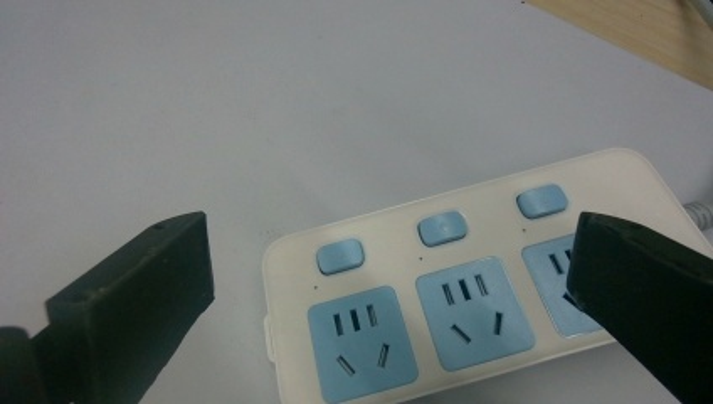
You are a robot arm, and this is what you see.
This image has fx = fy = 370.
<question>So which is further, the power strip at (471, 285) or the spot at pixel (189, 197)?</question>
<answer>The spot at pixel (189, 197) lies farther out.</answer>
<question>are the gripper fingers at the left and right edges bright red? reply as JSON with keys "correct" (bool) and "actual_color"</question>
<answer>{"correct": false, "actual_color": "black"}</answer>
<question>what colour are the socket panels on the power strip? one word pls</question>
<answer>Blue</answer>
<question>Tell me the distance between the camera and the blue switch at (441, 228).</question>
<answer>Approximately 14.4 cm.</answer>
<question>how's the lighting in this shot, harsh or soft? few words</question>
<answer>Soft, fairly dim</answer>
